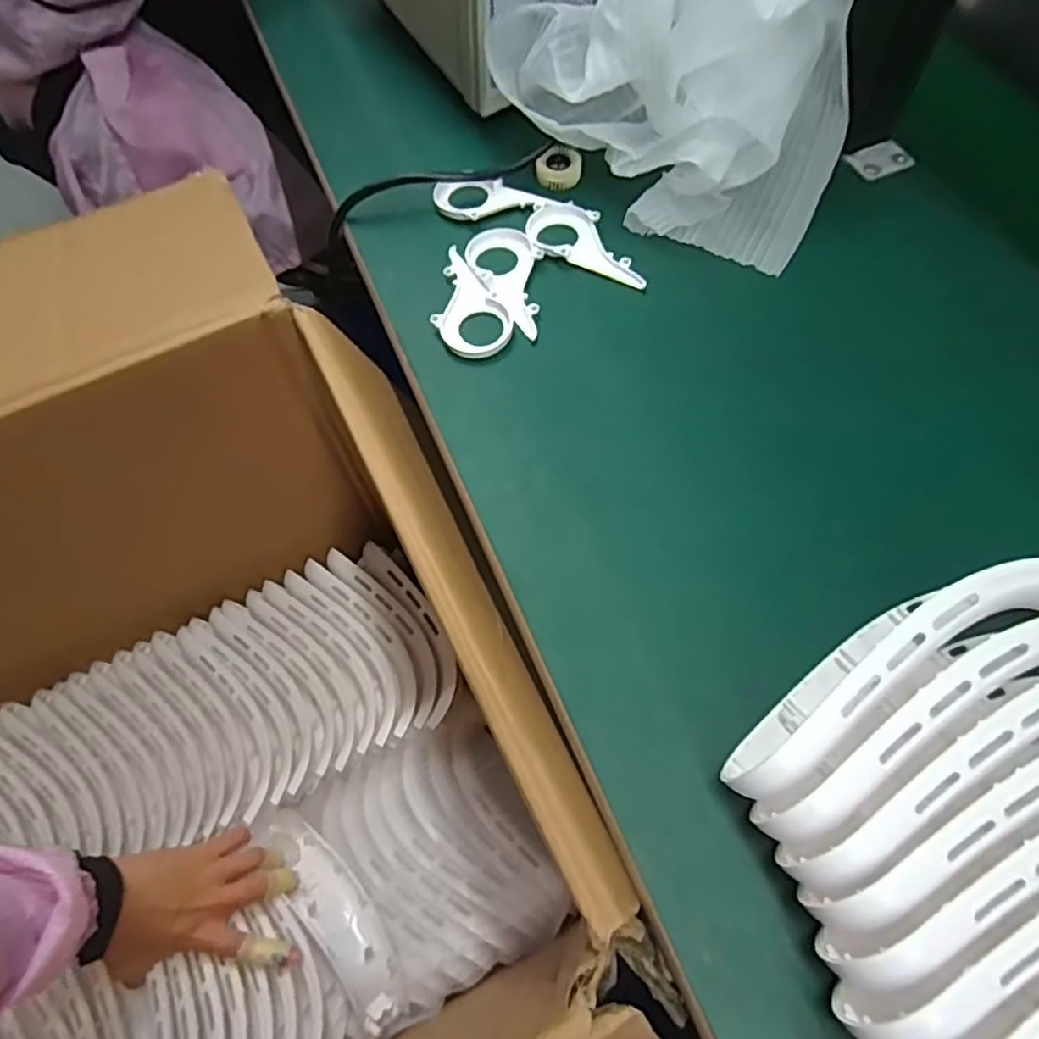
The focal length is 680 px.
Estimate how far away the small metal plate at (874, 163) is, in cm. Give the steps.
Endpoints: (843, 158), (914, 164)
True span ≈ 5.1 cm
Span in pixels = sqrt((914 - 843)^2 + (164 - 158)^2) = 71 px
Distance from the camera = focal length * true span / span in pixels = 680 * 5.1 / 71 = 48.8 cm
